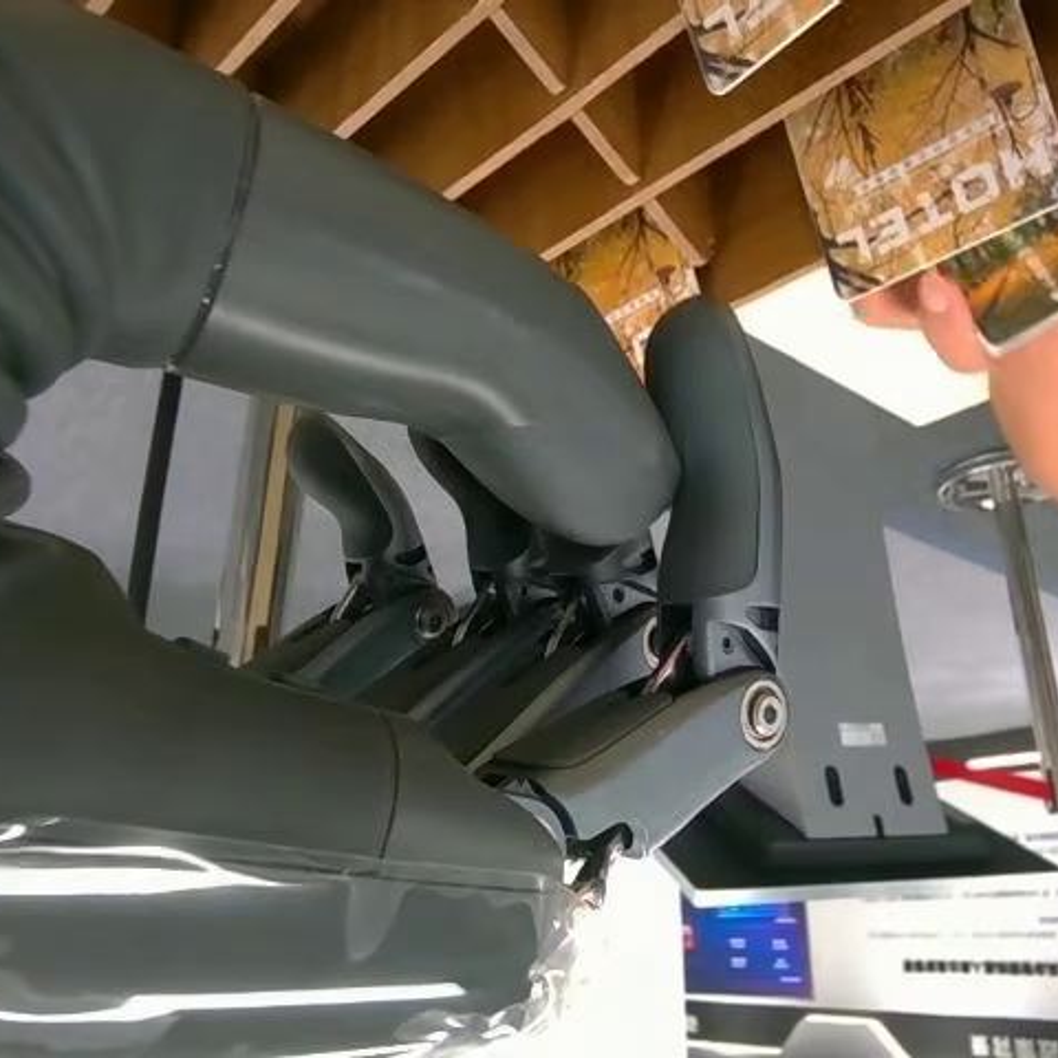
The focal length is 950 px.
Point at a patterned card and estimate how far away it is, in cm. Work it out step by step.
Pixel: (929, 144)
Endpoints: (810, 198), (1046, 90)
Size in pixels = √((1046 - 810)² + (198 - 90)²) = 260 px
Actual size ≈ 5.1 cm
Depth = focal length · actual size / size in pixels = 950 · 5.1 / 260 = 18.6 cm
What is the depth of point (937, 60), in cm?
19.1
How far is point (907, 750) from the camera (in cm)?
111.9
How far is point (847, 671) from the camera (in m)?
1.145
